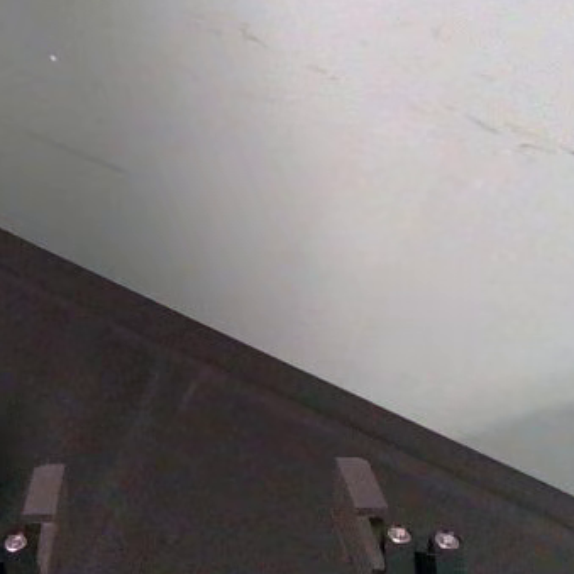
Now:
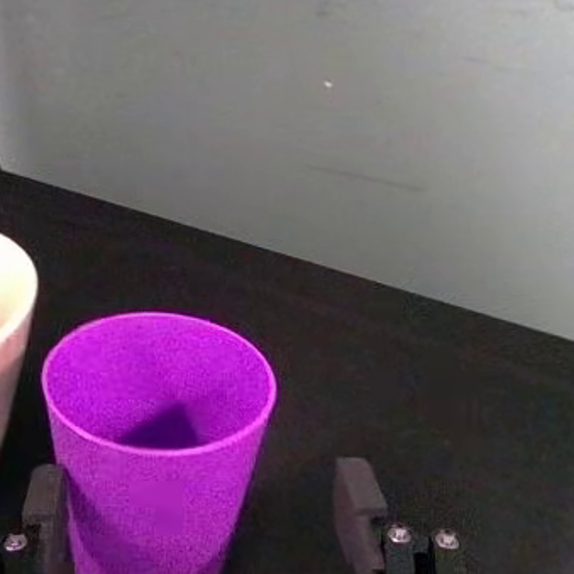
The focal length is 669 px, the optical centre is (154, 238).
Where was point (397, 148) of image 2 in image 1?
[104, 130]
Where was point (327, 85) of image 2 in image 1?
[53, 59]
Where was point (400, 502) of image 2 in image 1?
out of view
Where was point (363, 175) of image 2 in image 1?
[72, 149]
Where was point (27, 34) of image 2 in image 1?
out of view
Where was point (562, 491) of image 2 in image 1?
[115, 430]
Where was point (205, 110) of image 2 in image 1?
out of view
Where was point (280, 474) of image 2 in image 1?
out of view
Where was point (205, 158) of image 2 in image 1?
out of view
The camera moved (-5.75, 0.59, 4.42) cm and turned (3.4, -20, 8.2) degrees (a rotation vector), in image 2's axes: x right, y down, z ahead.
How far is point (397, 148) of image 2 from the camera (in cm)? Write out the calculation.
Match in image 1: (104, 130)
Lens distortion: small
Without the rotation = (104, 130) rotated by (-3.4, 20, -8.2) degrees = (328, 159)
Shift in x = 328 - 397 = -69 px
Pixels from centre = 328 - 154 = 174 px
Depth = (focal length × move right - pixels from centre × move ahead) / shift = (669 × (-5.75) - 174 × 4.42) / (-69) = (-3846.75 - 769.08) / (-69) = -4615.83 / (-69) = 66.9 cm
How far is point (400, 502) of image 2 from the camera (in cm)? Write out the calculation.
Match in image 1: out of view, so can't triangulate
Depth ≈ 27.2 cm
